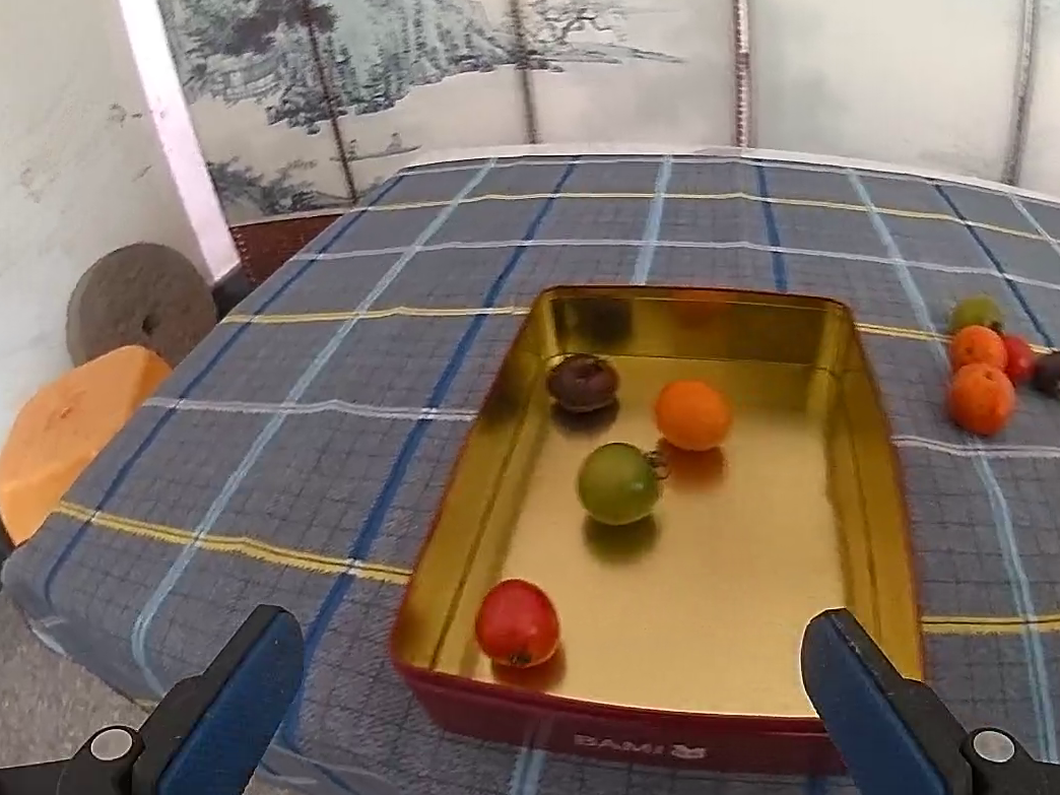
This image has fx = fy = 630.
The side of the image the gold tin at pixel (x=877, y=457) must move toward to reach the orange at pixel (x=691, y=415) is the left.
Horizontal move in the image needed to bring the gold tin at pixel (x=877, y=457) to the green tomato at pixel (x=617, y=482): left.
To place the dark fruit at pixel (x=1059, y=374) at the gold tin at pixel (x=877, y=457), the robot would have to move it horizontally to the left in the image.
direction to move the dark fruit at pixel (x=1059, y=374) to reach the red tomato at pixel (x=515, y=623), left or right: left
